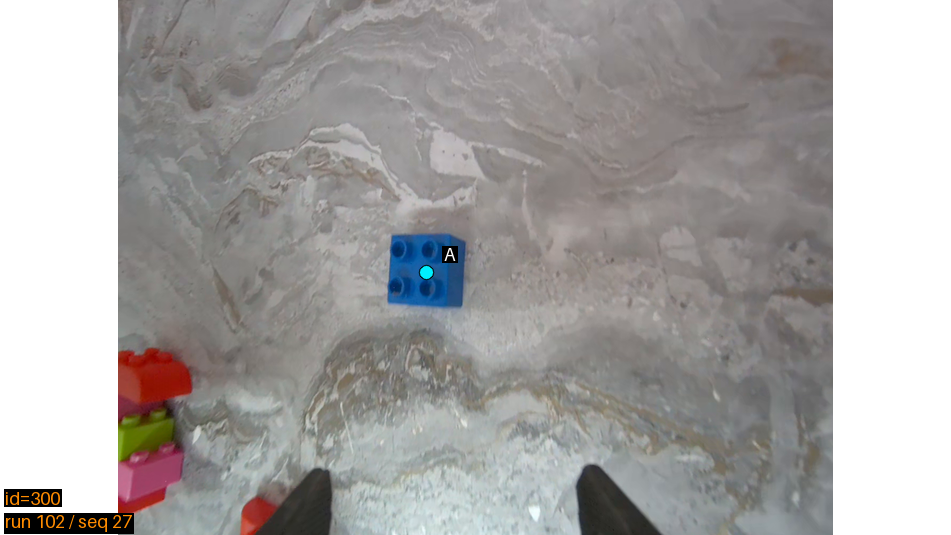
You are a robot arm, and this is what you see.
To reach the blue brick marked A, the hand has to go left.
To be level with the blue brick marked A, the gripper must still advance 9.0 cm.
